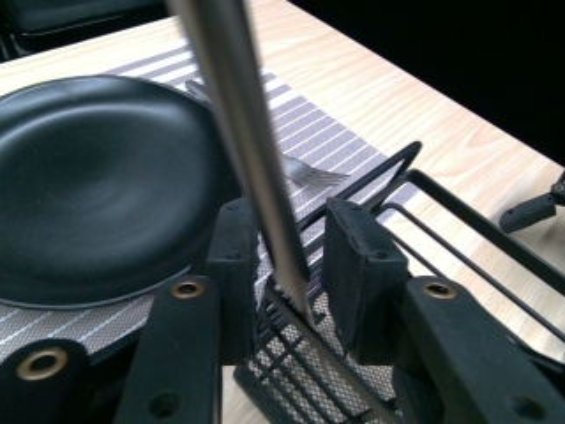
From this vantage point, how far off is the surface at column 474, row 98? Roughly is fine.
42 inches
Which is further into the scene, the surface at column 323, row 90 or the surface at column 193, row 334?
the surface at column 323, row 90
For this image, is the surface at column 133, row 257 less than 5.1 inches away from the camera?
no
